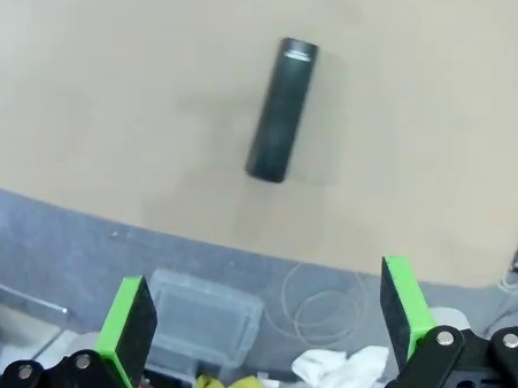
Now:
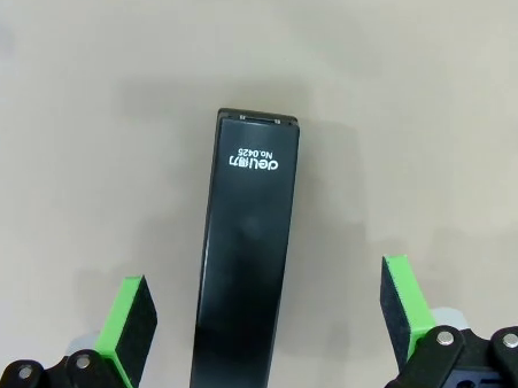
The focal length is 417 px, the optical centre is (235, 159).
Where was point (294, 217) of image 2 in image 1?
[309, 98]
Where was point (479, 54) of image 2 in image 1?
[415, 31]
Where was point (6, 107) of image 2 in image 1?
[165, 22]
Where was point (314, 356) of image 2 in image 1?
[311, 186]
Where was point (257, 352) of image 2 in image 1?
[287, 144]
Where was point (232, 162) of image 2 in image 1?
[287, 54]
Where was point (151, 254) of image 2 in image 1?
[232, 109]
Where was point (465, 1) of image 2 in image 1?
[411, 3]
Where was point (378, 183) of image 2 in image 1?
[354, 87]
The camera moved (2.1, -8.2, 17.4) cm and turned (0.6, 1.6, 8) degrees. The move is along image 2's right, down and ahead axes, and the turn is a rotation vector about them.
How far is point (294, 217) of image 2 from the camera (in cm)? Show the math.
Same point in image 1: (309, 98)
Lens distortion: small
With the camera's turn undone = (309, 98) rotated by (-0.6, -1.6, -8) degrees = (288, 94)
Disparity in y = 94 - 217 = -123 px
Pixels from centre = 94 - 159 = -65 px
Depth = (focal length * move down - pixels from centre * move ahead) / disparity = (417 * (-8.2) - (-65) * 17.4) / (-123) = (-3419.4 - (-1131)) / (-123) = -2288.4 / (-123) = 18.6 cm
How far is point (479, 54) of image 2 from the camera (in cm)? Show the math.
Same point in image 1: (415, 31)
Lens distortion: too large to triangulate
Depth by eye ~ 16.6 cm
